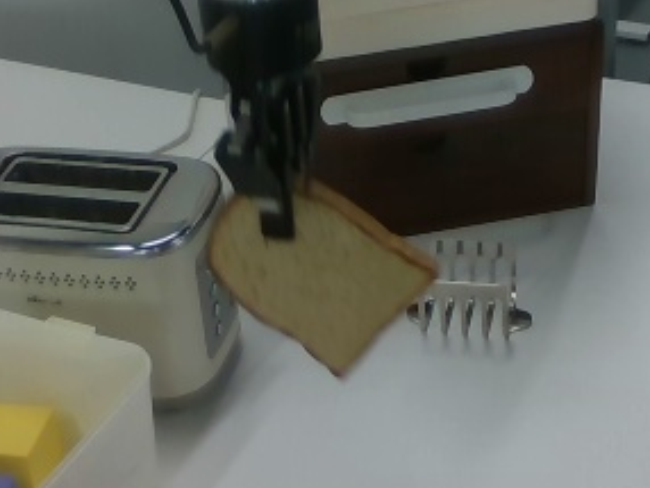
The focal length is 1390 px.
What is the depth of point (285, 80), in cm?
88.3
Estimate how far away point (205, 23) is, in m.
0.849
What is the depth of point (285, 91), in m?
0.884
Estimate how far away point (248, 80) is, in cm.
84.6
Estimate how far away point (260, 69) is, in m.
0.841
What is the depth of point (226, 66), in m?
0.848
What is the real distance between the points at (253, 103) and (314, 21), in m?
0.063
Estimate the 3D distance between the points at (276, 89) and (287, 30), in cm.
4.9
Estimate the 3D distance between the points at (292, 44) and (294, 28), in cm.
1.0
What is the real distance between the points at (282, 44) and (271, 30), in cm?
1.2
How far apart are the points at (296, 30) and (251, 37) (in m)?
0.028
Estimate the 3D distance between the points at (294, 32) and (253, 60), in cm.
3.0
